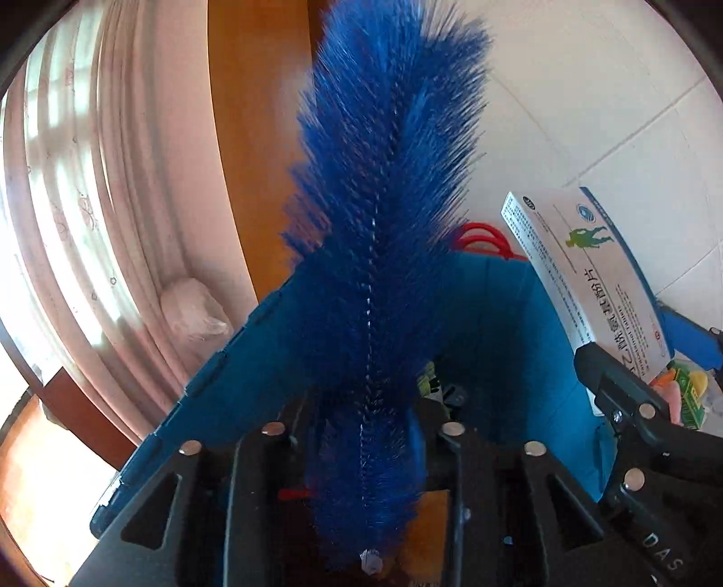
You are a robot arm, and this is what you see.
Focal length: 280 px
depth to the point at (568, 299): 9.9 cm.
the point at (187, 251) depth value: 111.6 cm.
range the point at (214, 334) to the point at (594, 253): 111.1 cm.
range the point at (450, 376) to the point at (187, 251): 122.7 cm.
